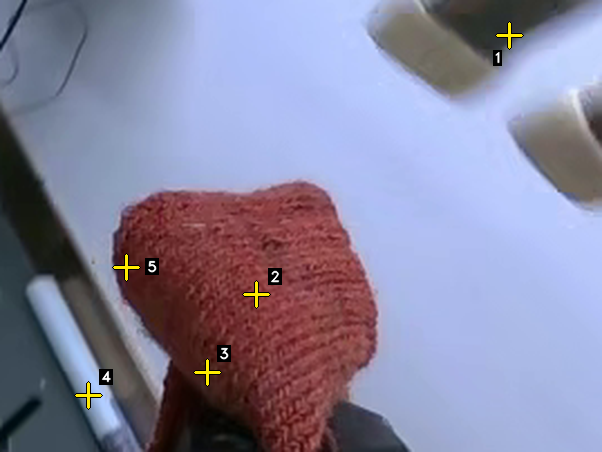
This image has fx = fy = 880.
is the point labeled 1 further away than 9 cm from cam Yes.
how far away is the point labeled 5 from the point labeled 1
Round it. Best guess: 10 cm.
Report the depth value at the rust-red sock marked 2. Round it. 9 cm, roughly.
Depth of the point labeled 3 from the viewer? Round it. Its depth is about 8 cm.
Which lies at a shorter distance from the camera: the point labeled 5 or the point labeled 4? Going with the point labeled 5.
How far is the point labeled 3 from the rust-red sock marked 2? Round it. Roughly 1 cm in a straight line.
